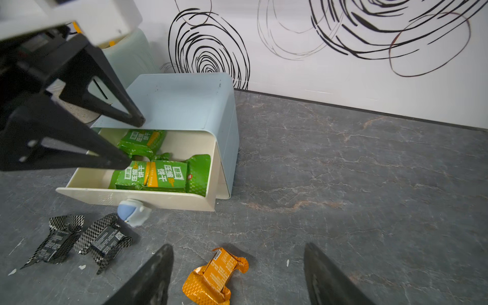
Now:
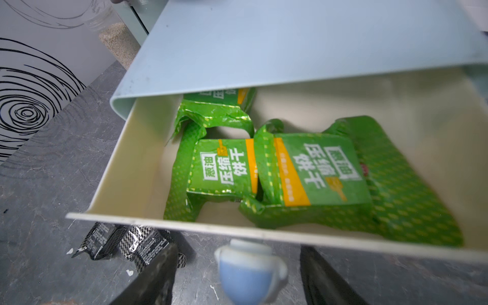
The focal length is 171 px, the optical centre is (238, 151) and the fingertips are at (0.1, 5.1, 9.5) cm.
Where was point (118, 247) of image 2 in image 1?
[69, 252]
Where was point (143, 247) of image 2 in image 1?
[97, 240]
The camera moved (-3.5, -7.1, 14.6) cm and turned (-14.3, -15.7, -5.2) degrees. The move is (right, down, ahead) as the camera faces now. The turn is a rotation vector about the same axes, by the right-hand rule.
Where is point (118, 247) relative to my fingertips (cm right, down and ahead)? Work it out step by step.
Same point in image 1: (69, 252)
Lens distortion: small
Corrected for the turn = (69, 252) rotated by (14.3, 15.7, 5.2) degrees = (148, 179)
Parallax in y = 179 − 247 = -68 px
Pixels from centre = 179 − 151 = 28 px
Depth = (focal length × move down − pixels from centre × move ahead) / parallax = (171 × (-7.1) − 28 × 14.6) / (-68) = (-1214.1 − 408.8) / (-68) = -1622.9 / (-68) = 23.9 cm
Right of the camera ≈ -17.0 cm
Down from the camera ≈ 12.6 cm
Offset = (right, down, depth) − fingertips = (-17.0, 12.6, 23.9) − (0.1, 5.1, 9.5) = (-17.1, 7.5, 14.4) cm
Between the fingers? no
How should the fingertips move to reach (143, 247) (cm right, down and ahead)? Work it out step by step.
Same point in image 1: (97, 240)
Lens distortion: small
Corrected for the turn = (97, 240) rotated by (14.3, 15.7, 5.2) degrees = (166, 174)
Parallax in y = 174 − 247 = -73 px
Pixels from centre = 174 − 151 = 23 px
Depth = (focal length × move down − pixels from centre × move ahead) / parallax = (171 × (-7.1) − 23 × 14.6) / (-73) = (-1214.1 − 335.8) / (-73) = -1549.9 / (-73) = 21.2 cm
Right of the camera ≈ -11.9 cm
Down from the camera ≈ 11.1 cm
Offset = (right, down, depth) − fingertips = (-11.9, 11.1, 21.2) − (0.1, 5.1, 9.5) = (-12.0, 6.0, 11.7) cm
Between the fingers? no
